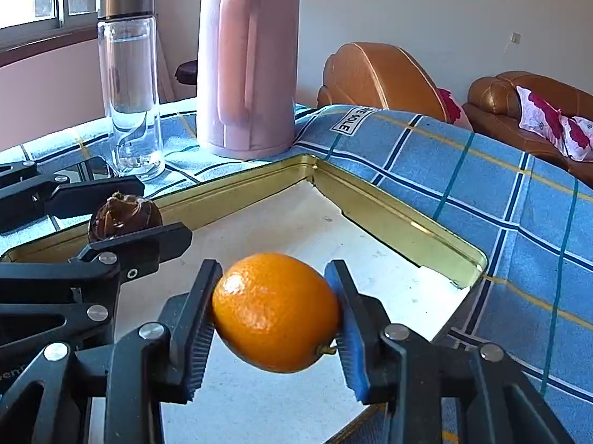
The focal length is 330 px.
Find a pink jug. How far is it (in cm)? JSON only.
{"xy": [250, 17], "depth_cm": 29.1}
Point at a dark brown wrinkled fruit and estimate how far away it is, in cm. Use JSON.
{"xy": [123, 215], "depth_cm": 14.1}
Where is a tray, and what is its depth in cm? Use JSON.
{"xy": [254, 427], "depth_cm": 13.4}
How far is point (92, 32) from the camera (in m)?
1.423
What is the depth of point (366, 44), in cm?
139.0
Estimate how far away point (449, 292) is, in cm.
21.1
